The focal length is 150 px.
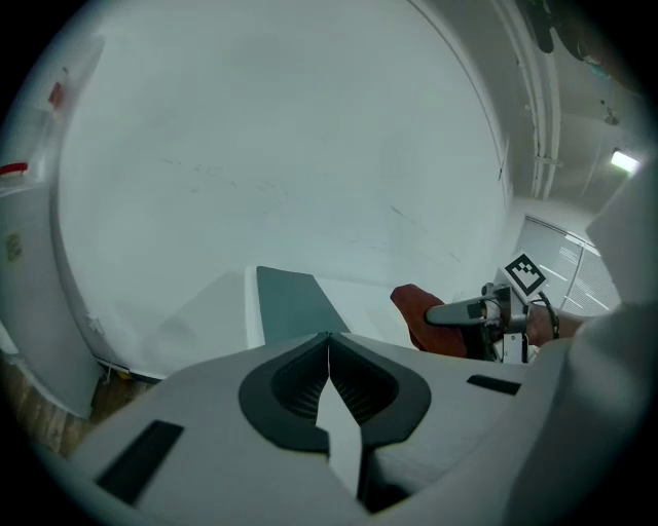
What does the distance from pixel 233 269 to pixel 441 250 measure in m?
1.087

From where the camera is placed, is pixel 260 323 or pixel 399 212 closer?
pixel 260 323

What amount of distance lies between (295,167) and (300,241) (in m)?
0.205

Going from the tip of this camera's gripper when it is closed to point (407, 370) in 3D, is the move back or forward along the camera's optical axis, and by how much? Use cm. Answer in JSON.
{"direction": "back", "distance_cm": 5.0}

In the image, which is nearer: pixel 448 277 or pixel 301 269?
pixel 301 269

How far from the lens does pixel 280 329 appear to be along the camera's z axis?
0.233 m

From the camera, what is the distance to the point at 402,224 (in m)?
0.610

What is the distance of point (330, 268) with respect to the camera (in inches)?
21.13

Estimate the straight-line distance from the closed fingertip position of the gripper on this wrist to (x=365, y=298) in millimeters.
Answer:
437

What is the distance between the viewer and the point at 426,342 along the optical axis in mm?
184

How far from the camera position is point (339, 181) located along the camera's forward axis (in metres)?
0.426

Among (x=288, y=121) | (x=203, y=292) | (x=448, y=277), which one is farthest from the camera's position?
(x=448, y=277)

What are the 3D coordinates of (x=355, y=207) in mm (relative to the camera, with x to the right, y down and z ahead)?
(80, -179, 482)

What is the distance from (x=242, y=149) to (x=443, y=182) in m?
0.865

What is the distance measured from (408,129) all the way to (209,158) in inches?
25.67

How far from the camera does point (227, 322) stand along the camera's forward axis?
43.3cm

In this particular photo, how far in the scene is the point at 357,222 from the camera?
1.671 feet

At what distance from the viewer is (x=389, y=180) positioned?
495mm

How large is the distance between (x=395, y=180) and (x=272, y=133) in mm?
431

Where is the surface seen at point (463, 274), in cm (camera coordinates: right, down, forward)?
(135.1, 12.9, 129.8)

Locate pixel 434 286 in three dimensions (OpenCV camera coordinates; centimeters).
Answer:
(76.7, 17.7, 101.7)

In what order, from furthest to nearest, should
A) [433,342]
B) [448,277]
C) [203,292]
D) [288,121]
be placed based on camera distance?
[448,277]
[203,292]
[288,121]
[433,342]

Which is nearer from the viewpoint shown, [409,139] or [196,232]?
[196,232]

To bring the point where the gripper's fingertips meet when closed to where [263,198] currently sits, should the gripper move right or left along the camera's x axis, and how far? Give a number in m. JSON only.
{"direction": "left", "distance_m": 0.177}

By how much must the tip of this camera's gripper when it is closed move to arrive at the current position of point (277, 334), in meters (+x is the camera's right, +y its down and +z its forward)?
(-0.091, 0.059, 0.111)

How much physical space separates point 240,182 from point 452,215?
107.1 centimetres

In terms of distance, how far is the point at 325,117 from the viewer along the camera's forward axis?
0.330 m
